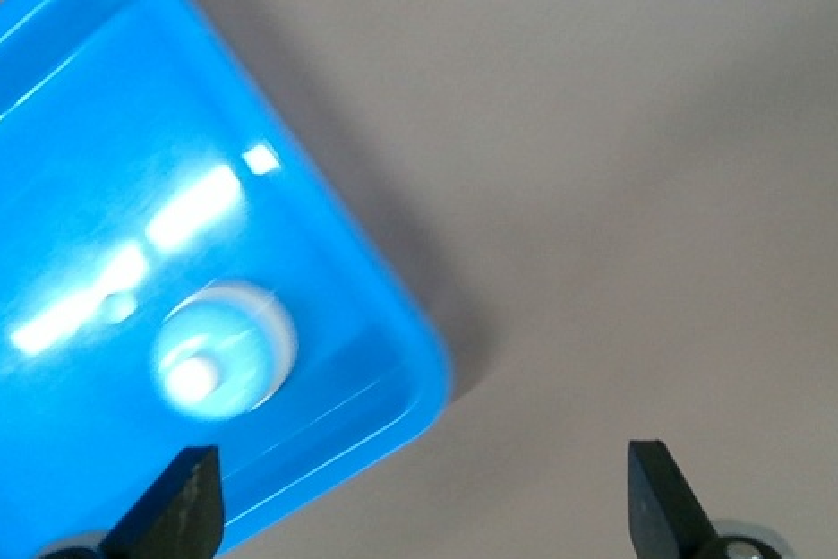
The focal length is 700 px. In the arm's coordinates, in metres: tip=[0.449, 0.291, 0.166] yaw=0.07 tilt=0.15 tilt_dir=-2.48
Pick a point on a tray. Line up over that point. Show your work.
Tray: at (0, 147)
Where the gripper would land: (486, 260)
Error right in the image ≈ -0.236 m
Error up in the image ≈ 0.056 m
Image right, in the arm's axes = (cos(yaw), sin(yaw)) = (cos(0.07), sin(0.07)) = (0.998, 0.070)
Image up, in the arm's axes = (-sin(yaw), cos(yaw)) = (-0.070, 0.998)
Move = error right × image right + error up × image up = -0.236 × (0.998, 0.070) + 0.056 × (-0.070, 0.998) = (-0.239, 0.039) m
Target = tip + move = (0.449, 0.291) + (-0.239, 0.039) = (0.210, 0.330) m
Length of the move = √((-0.239)² + 0.039²) = 0.242 m
Lined up before the move (within 0.02 m)? 0.242 ≥ 0.02, so no
